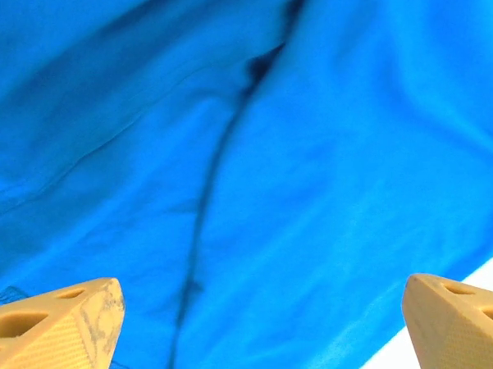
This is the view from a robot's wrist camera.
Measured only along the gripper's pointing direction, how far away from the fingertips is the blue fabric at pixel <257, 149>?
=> ~0.085 m
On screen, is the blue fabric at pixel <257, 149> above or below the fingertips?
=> above
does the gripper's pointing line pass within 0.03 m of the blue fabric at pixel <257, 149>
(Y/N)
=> Y
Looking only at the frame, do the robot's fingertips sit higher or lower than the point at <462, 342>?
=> higher
